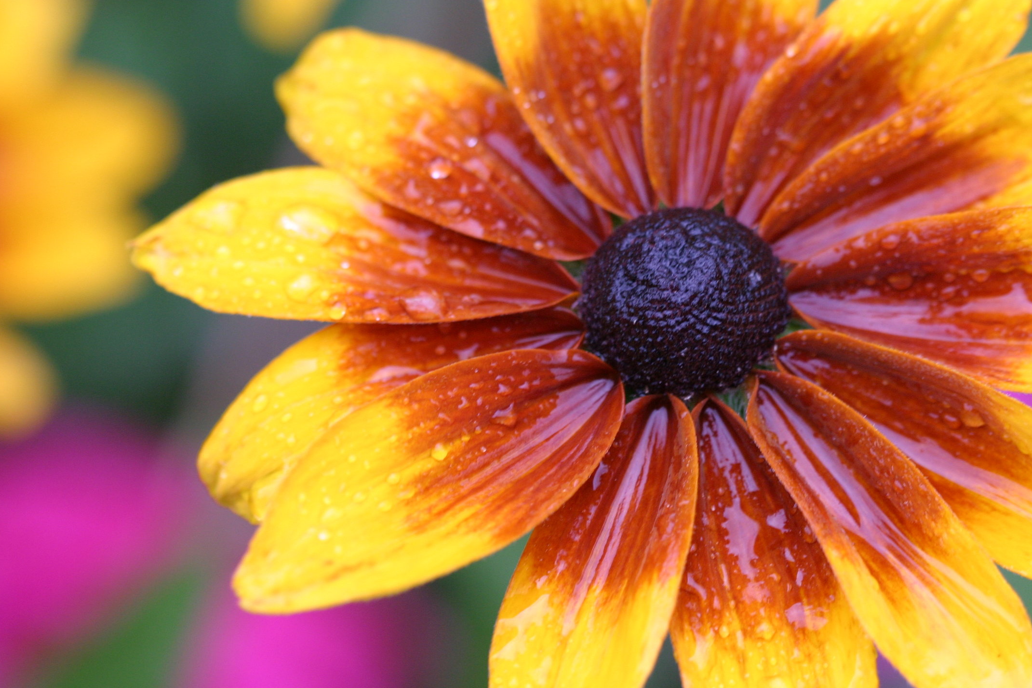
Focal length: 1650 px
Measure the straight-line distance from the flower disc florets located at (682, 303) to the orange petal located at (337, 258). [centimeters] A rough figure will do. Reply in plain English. The estimated distance from the orange petal located at (337, 258) to the flower disc florets located at (682, 303) is 3 centimetres.
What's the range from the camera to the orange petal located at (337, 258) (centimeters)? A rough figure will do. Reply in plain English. Seen from the camera, the orange petal located at (337, 258) lies at a depth of 14 centimetres.
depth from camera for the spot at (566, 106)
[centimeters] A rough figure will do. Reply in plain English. The camera sees the spot at (566, 106) at a depth of 15 centimetres.
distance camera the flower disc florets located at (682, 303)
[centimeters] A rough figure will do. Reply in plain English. The flower disc florets located at (682, 303) sits 14 centimetres from the camera.
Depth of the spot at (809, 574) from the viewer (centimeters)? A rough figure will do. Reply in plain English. Along the camera's viewing axis, the spot at (809, 574) is 13 centimetres out.
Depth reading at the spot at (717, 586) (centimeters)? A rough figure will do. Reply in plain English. The distance between the lens and the spot at (717, 586) is 13 centimetres.
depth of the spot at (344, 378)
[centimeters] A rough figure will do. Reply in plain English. The distance from the camera to the spot at (344, 378) is 14 centimetres.
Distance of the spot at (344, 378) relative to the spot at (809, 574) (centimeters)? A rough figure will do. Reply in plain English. The spot at (809, 574) and the spot at (344, 378) are 4 centimetres apart.
